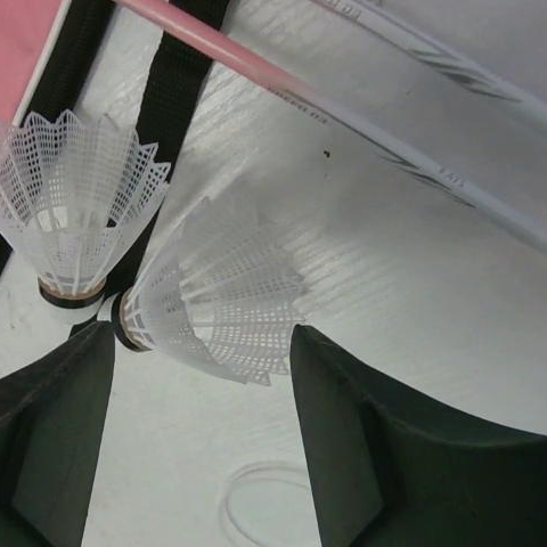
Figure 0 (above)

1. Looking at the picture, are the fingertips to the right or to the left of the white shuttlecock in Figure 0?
Right.
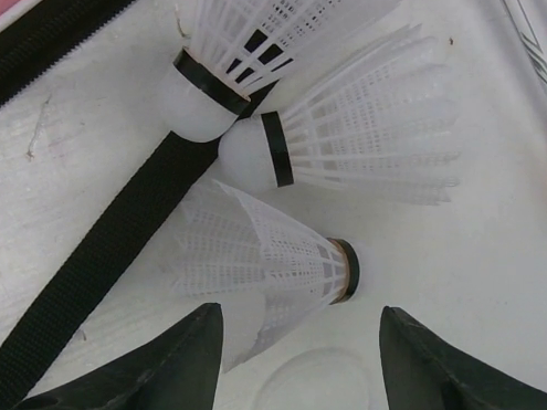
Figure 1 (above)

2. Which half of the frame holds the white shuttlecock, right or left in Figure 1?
Right.
